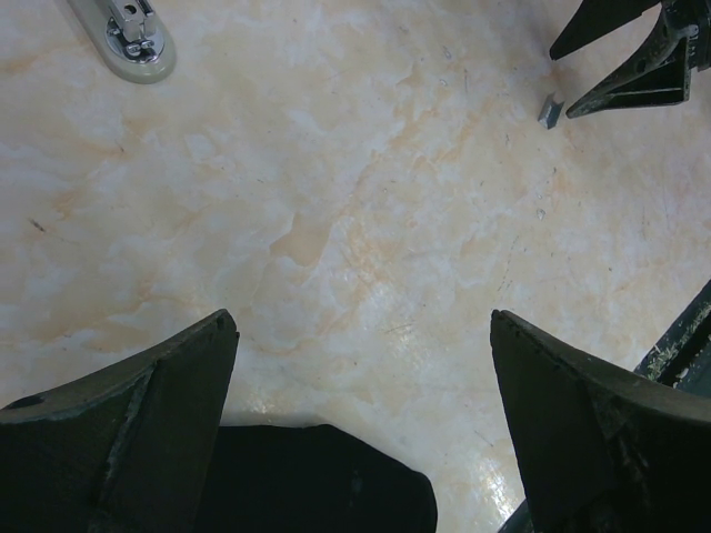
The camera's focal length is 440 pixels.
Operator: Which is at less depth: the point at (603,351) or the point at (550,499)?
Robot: That would be the point at (550,499).
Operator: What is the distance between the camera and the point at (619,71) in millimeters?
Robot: I'd estimate 299 mm.
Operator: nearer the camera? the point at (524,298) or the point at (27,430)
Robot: The point at (27,430) is closer to the camera.
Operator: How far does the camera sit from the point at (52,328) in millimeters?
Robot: Maybe 209 mm.
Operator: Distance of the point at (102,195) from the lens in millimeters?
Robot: Estimated at 224 mm.
